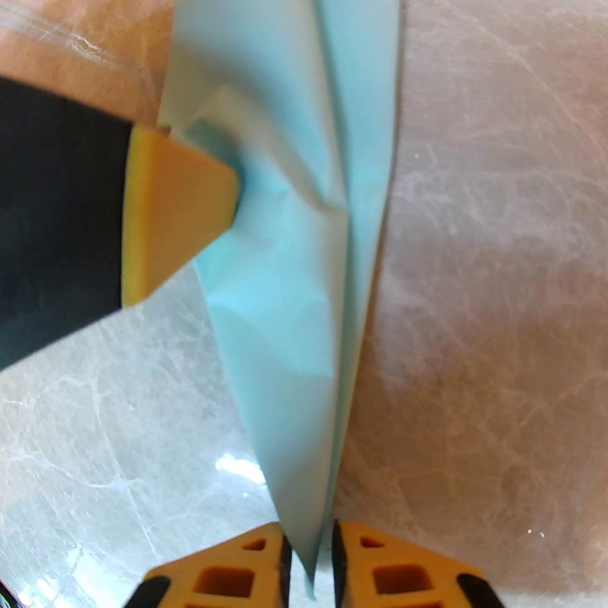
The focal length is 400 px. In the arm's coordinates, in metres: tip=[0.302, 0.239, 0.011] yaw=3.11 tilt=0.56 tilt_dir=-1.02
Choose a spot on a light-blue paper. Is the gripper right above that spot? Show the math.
Light-blue paper: at (283, 89)
Spot straight below the gripper: (317, 515)
Error right in the image: about -0.005 m
Error up in the image: about 0.110 m
Image right, in the arm's axes = (cos(yaw), sin(yaw)) = (cos(3.11), sin(3.11)) = (-1.000, 0.032)
Image up, in the arm's axes = (-sin(yaw), cos(yaw)) = (-0.032, -1.000)
Move = error right * image right + error up * image up = -0.005 * (-1.000, 0.032) + 0.110 * (-0.032, -1.000) = (0.001, -0.110) m
Target = tip + move = (0.302, 0.239) + (0.001, -0.110) = (0.303, 0.129) m
Distance to move = sqrt(0.001^2 + (-0.110)^2) = 0.110 m
Lined up (within 0.02 m)? 0.110 >= 0.02, so no
